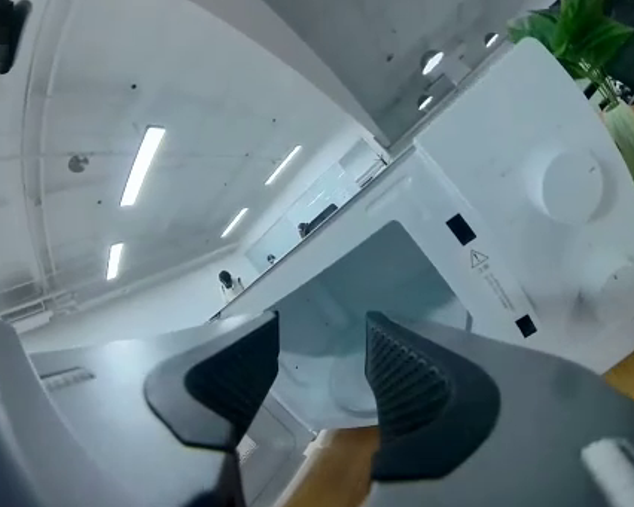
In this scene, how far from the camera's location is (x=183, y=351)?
0.242 ft

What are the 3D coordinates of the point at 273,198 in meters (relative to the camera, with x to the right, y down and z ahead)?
(-1.099, -1.340, 5.390)

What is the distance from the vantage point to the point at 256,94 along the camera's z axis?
97.02 inches

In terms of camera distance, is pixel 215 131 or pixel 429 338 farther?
pixel 215 131

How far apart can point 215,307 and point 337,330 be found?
15.671 feet

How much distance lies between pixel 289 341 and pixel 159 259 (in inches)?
201.82

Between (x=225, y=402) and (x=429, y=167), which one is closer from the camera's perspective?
(x=225, y=402)

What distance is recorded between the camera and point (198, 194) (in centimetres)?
360.1

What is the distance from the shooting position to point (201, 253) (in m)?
5.045

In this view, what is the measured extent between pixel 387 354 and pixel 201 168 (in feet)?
12.314

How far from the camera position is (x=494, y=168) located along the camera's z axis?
3.67 inches

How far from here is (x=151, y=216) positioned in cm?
319.5

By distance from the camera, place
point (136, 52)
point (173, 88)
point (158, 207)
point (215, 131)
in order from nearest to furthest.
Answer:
point (136, 52)
point (173, 88)
point (215, 131)
point (158, 207)

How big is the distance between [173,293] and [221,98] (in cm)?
375.8

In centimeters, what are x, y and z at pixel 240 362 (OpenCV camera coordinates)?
(-3.1, 4.5, 8.9)

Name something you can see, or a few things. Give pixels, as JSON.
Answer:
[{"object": "control panel", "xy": [561, 231]}]

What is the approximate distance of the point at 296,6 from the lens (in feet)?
4.055

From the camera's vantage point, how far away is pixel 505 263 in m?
0.137
